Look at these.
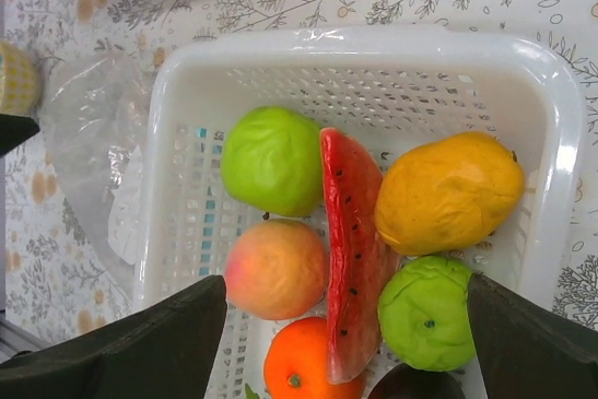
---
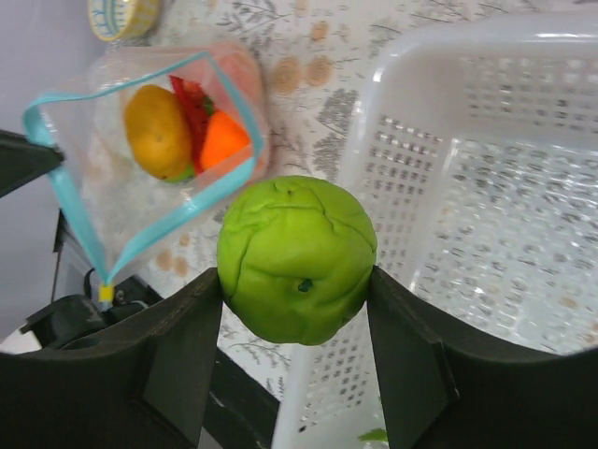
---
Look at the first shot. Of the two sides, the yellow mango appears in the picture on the right.
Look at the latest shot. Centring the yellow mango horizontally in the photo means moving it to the right.
